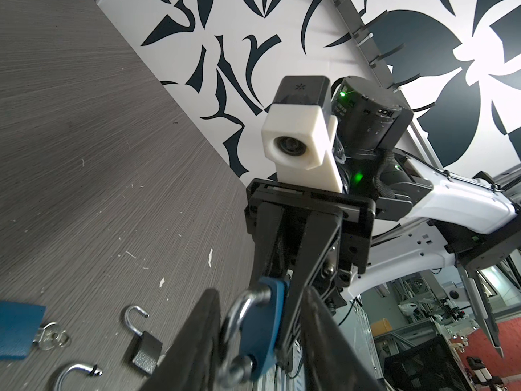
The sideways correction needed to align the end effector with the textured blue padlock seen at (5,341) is 19.9 cm to the left.
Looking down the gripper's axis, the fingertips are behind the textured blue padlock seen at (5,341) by 5.5 cm.
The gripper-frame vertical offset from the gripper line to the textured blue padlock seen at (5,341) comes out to 11.8 cm down.
